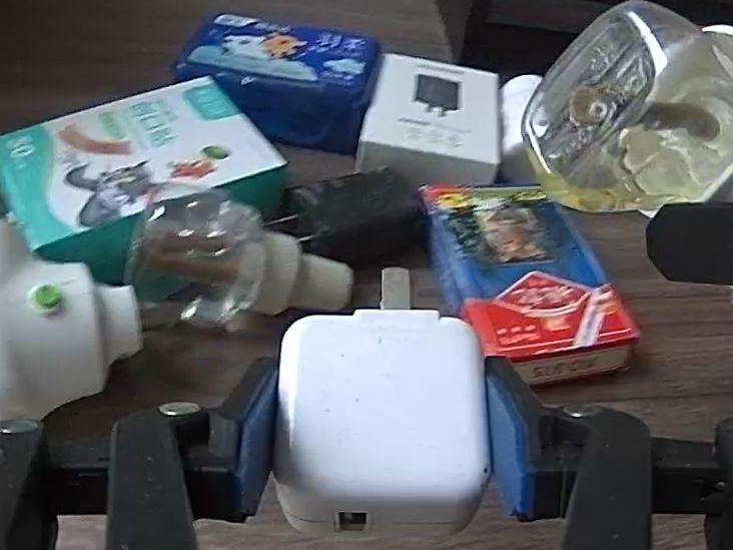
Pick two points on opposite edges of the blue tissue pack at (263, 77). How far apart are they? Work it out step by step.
Physical span ≈ 8.9 cm
Opposite edges: (175, 61), (371, 98)
Span in pixels = sqrt((371 - 175)^2 + (98 - 61)^2) = 199 px
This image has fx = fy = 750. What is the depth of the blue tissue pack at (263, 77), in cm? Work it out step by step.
Depth = focal length * physical span / span in pixels = 750 * 8.9 / 199 = 33.5 cm
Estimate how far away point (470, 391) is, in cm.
13.4
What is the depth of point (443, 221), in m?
0.28
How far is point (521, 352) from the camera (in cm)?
23.7
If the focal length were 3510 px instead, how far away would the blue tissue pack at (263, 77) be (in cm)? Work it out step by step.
Depth = focal length * physical span / span in pixels = 3510 * 8.9 / 199 = 157.0 cm
